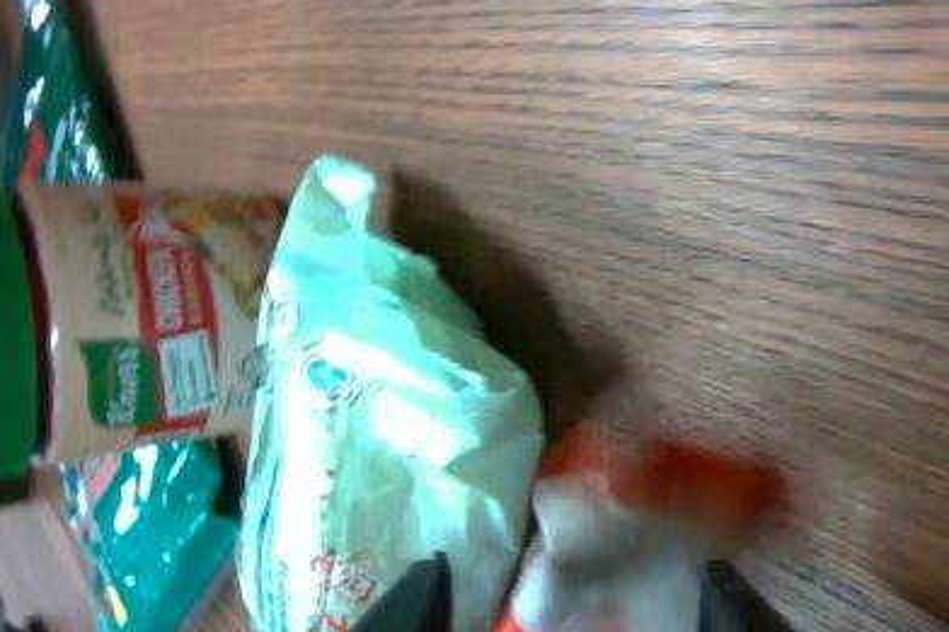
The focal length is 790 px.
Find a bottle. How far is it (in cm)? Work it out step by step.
Location: (66, 291)
Edge pixels: (65, 458), (73, 187)
Apparent size = √((73 - 65)² + (458 - 187)²) = 271 px
True size ≈ 6.0 cm
Depth = focal length · true size / apparent size = 790 · 6.0 / 271 = 17.5 cm
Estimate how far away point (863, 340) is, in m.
0.10
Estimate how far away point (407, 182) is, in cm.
16.9
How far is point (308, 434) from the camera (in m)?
0.14
